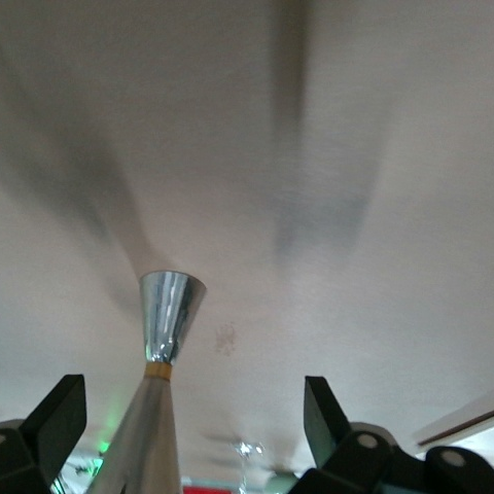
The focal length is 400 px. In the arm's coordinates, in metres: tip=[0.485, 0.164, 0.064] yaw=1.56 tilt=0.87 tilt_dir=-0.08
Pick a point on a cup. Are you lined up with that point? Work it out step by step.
Cup: pixel (166, 320)
Spot straight below the gripper: (208, 254)
Offset right in the image: about -0.024 m
Offset up in the image: about -0.036 m
Image right, in the arm's axes = (cos(yaw), sin(yaw)) = (cos(1.56), sin(1.56)) = (0.011, 1.000)
Image up, in the arm's axes = (-sin(yaw), cos(yaw)) = (-1.000, 0.011)
Move = offset right * image right + offset up * image up = -0.024 * (0.011, 1.000) + (-0.036) * (-1.000, 0.011) = (0.036, -0.024) m
New position = tip + move = (0.485, 0.164) + (0.036, -0.024) = (0.521, 0.140) m
Length of the move = sqrt(0.036^2 + (-0.024)^2) = 0.043 m
Lined up (within 0.02 m)? 0.043 >= 0.02, so no
